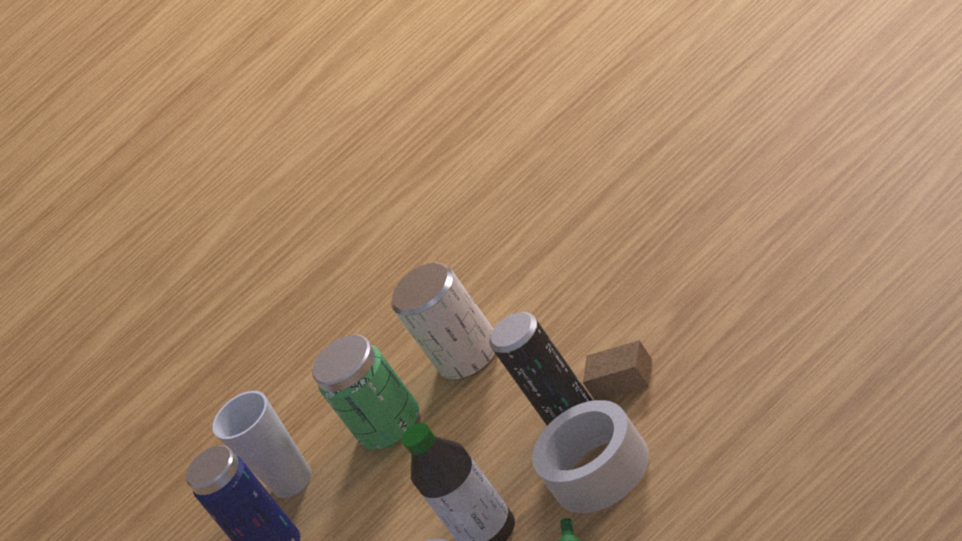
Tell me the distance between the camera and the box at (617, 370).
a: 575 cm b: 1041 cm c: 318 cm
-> c
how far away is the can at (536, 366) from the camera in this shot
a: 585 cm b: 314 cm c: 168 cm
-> b
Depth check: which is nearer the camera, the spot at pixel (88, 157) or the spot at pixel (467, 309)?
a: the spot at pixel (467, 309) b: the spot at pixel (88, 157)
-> a
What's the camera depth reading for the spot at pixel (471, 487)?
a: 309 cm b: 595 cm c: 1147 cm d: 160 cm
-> a
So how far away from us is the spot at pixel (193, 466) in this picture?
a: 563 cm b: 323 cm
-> b
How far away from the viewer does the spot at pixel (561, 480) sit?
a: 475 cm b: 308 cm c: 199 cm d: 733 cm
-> b
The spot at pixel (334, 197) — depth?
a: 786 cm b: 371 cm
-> b
